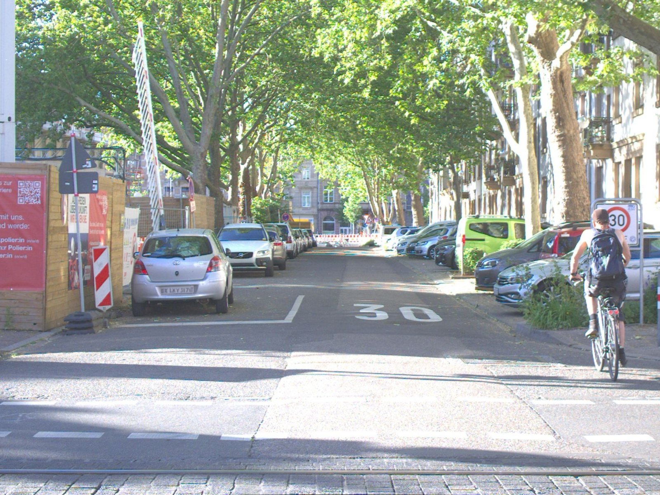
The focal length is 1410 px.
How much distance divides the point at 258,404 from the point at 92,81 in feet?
165

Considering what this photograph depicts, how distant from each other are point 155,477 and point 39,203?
42.2 feet

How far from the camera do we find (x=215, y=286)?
966 inches

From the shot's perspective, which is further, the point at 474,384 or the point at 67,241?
the point at 67,241

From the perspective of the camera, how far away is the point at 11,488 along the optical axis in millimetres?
8831

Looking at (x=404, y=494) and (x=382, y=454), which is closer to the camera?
(x=404, y=494)

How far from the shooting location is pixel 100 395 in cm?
1336

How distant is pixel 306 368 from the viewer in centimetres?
1590

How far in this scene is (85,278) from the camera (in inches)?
935

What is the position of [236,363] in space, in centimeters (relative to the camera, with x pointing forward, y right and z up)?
(1649, -109, -134)

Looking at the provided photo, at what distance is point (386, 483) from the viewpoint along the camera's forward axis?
8.97 m

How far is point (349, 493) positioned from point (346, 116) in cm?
6885

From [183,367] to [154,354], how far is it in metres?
1.72

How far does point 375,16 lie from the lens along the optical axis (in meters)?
47.3

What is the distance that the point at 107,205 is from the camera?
1005 inches

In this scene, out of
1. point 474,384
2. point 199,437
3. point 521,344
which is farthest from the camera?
point 521,344

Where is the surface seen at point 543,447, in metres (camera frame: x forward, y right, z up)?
(10.40, 1.57, -1.46)

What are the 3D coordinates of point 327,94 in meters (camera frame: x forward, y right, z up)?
(72.61, -0.11, 7.81)

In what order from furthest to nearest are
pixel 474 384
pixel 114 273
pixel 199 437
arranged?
pixel 114 273
pixel 474 384
pixel 199 437

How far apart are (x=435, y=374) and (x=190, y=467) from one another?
6027 millimetres

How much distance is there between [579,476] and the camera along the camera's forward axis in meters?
9.35

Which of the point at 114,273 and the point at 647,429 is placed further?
the point at 114,273

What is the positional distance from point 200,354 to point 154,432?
247 inches
